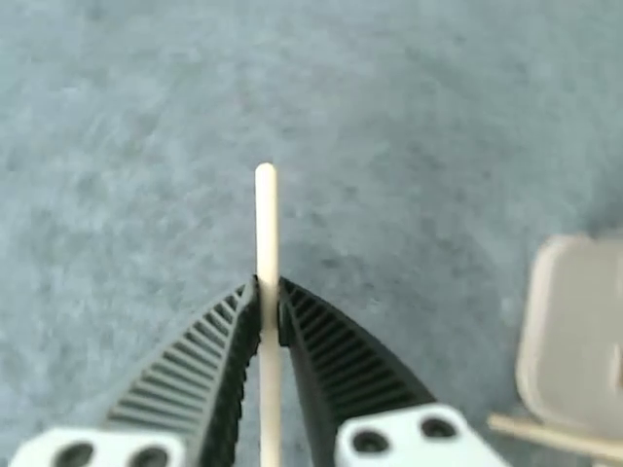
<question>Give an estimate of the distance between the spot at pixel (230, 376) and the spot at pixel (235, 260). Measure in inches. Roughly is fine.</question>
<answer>3 inches.</answer>
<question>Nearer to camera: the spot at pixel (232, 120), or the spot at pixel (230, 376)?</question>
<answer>The spot at pixel (230, 376).</answer>
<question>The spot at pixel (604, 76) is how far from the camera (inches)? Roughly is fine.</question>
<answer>7 inches.</answer>
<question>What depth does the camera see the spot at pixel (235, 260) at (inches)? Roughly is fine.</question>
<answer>6 inches.</answer>
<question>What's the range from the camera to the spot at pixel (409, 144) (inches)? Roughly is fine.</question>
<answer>7 inches.</answer>
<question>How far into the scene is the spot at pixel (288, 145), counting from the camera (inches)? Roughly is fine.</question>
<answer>7 inches.</answer>
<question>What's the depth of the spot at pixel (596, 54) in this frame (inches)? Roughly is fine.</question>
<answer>7 inches.</answer>
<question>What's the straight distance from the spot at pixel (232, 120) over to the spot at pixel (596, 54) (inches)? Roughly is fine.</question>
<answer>6 inches.</answer>
